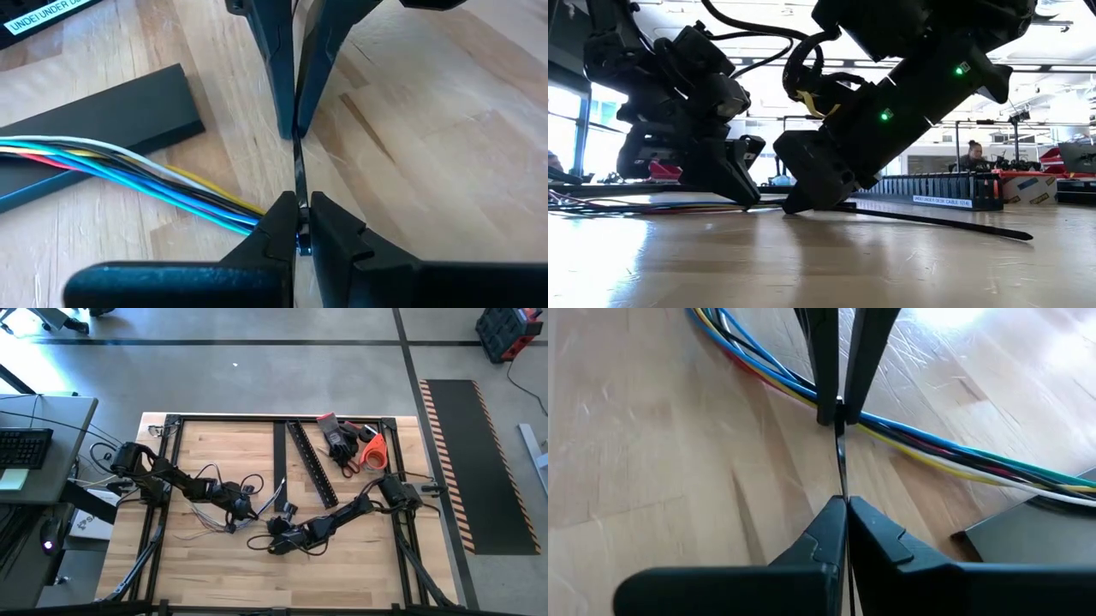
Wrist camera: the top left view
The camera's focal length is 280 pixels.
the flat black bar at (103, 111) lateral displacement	10.4 centimeters left
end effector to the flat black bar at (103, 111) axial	5.1 centimeters
